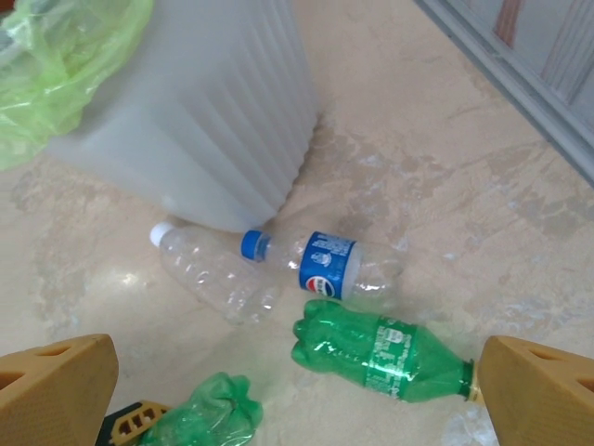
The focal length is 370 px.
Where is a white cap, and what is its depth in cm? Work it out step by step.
Location: (163, 227)
Edges: (151, 241), (169, 222)
Span in pixels = √((169 − 151)² + (241 − 222)²) = 26 px
True span ≈ 3.0 cm
Distance from the camera = focal length × true span / span in pixels = 370 × 3.0 / 26 = 42.7 cm
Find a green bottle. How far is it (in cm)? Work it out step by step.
Location: (394, 358)
Edges: (378, 391), (398, 321)
Span in pixels = √((398 − 378)² + (391 − 321)²) = 73 px
True span ≈ 5.7 cm
Distance from the camera = focal length × true span / span in pixels = 370 × 5.7 / 73 = 28.9 cm
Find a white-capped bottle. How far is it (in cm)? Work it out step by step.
Location: (199, 255)
Edges: (191, 292), (231, 246)
Span in pixels = √((231 − 191)² + (292 − 246)²) = 61 px
True span ≈ 6.1 cm
Distance from the camera = focal length × true span / span in pixels = 370 × 6.1 / 61 = 37.0 cm
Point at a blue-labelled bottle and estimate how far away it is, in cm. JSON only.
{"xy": [335, 267], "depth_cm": 31.9}
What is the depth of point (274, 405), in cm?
35.0
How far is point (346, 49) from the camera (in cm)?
46.6
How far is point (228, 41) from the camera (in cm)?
22.9
